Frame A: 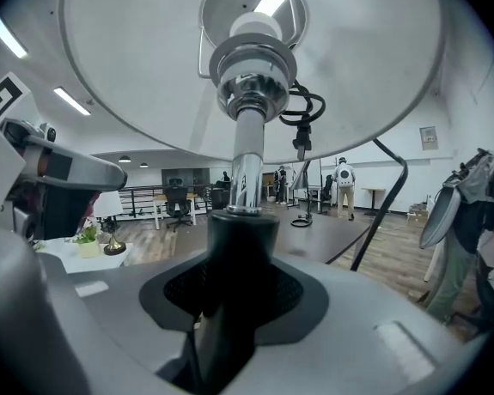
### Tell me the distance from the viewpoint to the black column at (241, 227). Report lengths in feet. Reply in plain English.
From the lens, the black column at (241, 227) is about 0.2 feet away.

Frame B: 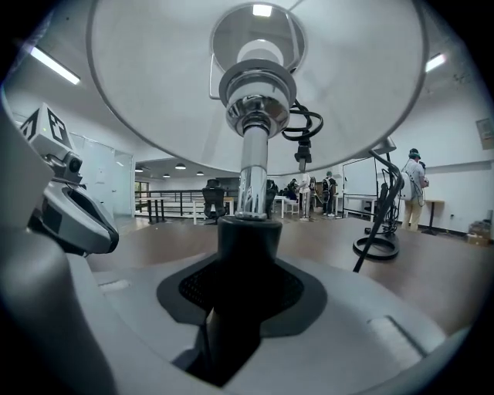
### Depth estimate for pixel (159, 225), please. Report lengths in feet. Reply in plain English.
Pixel (159, 225) has a depth from the camera of 1.7 feet.

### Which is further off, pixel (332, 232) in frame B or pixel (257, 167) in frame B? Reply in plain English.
In terms of distance to the camera, between pixel (332, 232) in frame B and pixel (257, 167) in frame B the larger belongs to pixel (332, 232) in frame B.

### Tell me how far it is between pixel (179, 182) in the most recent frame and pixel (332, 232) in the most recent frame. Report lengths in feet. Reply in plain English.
A string stretched from pixel (179, 182) in the most recent frame to pixel (332, 232) in the most recent frame would measure 16.4 feet.

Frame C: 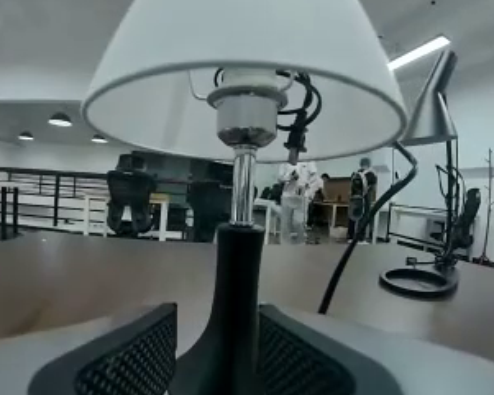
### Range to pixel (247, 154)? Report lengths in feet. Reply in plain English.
The camera is separated from pixel (247, 154) by 0.4 feet.

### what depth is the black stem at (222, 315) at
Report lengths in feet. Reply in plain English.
The distance from the camera to the black stem at (222, 315) is 0.5 feet.

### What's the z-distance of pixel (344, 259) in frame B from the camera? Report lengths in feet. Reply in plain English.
In camera coordinates, pixel (344, 259) in frame B has a depth of 0.7 feet.

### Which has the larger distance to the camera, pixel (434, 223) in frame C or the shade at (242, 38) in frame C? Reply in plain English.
Looking at pixel (434, 223) in frame C and the shade at (242, 38) in frame C, the one further back is pixel (434, 223) in frame C.

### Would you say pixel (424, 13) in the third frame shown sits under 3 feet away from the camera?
nope

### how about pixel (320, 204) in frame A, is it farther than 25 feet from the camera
nope

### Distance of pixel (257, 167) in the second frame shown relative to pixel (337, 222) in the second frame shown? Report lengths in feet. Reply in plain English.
Between pixel (337, 222) in the second frame shown and pixel (257, 167) in the second frame shown, the distance is 2.3 feet.

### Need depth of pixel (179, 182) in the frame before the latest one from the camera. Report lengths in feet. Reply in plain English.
Along the camera's viewing axis, pixel (179, 182) in the frame before the latest one is 14.1 feet out.

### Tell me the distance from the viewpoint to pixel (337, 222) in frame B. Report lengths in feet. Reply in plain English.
The distance between the camera and pixel (337, 222) in frame B comes out to 1.8 feet.

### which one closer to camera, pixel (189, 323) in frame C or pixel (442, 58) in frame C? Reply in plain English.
Of pixel (189, 323) in frame C and pixel (442, 58) in frame C, the camera is closer to pixel (189, 323) in frame C.

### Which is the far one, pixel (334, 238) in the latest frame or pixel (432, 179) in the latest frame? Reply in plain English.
When pixel (334, 238) in the latest frame and pixel (432, 179) in the latest frame are compared by camera distance, the farther is pixel (334, 238) in the latest frame.

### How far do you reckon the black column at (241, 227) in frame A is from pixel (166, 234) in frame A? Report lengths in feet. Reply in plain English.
Straight-line distance, the black column at (241, 227) in frame A to pixel (166, 234) in frame A: 9.3 feet.

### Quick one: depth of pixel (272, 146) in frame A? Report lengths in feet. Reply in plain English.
Pixel (272, 146) in frame A has a depth from the camera of 0.5 feet.

